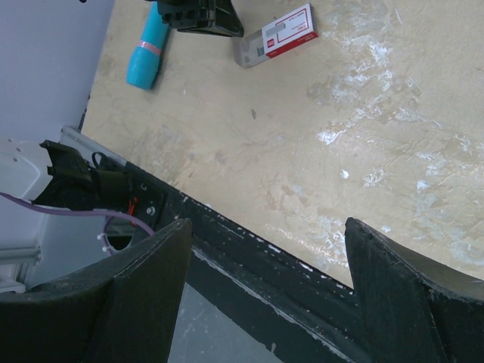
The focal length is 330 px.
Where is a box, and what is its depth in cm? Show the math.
Position in the image: (290, 30)
Edge pixels: (268, 24), (282, 53)
Size in pixels = sqrt((282 - 268)^2 + (53 - 24)^2) = 32 px
True size ≈ 4.1 cm
Distance from the camera = focal length * true size / size in pixels = 330 * 4.1 / 32 = 42.3 cm
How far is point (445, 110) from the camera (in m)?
0.300
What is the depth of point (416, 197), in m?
0.309
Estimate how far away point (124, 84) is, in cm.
60.2
